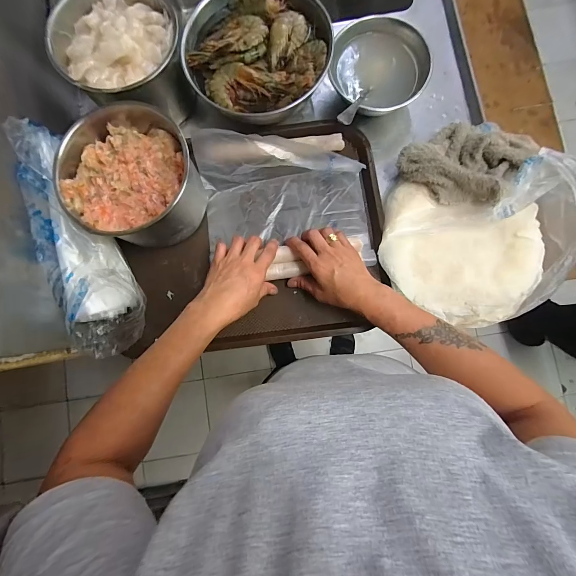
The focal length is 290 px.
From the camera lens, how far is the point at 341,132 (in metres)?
0.489

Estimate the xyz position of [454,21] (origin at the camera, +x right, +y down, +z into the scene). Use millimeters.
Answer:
(290, -463, 508)

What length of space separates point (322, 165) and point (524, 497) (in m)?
0.420

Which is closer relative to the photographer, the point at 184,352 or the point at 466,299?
the point at 184,352

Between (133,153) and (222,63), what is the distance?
20.4 cm

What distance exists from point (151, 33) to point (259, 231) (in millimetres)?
313

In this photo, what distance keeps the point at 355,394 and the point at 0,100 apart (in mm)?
532

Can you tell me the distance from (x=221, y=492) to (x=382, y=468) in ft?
0.347

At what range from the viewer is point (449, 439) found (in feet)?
0.663

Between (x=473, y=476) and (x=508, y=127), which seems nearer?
(x=473, y=476)

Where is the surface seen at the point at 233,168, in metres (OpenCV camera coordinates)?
(-0.083, -0.183, 0.445)

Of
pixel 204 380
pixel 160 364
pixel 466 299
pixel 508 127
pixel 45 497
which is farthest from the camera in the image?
pixel 508 127

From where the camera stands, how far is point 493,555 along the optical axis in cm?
15.0

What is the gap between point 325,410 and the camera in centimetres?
22.2

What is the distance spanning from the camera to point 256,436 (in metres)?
0.212

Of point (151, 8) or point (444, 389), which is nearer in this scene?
point (444, 389)

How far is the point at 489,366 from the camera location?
1.052 ft

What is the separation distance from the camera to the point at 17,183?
0.355 m

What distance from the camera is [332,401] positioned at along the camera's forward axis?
227mm

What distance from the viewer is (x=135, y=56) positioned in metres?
0.407

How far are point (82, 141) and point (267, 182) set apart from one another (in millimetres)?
265

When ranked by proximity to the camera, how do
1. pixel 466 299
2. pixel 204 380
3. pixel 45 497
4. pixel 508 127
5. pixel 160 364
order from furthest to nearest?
pixel 508 127, pixel 204 380, pixel 466 299, pixel 160 364, pixel 45 497

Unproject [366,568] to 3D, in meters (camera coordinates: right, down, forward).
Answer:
(0.040, 0.144, 0.150)
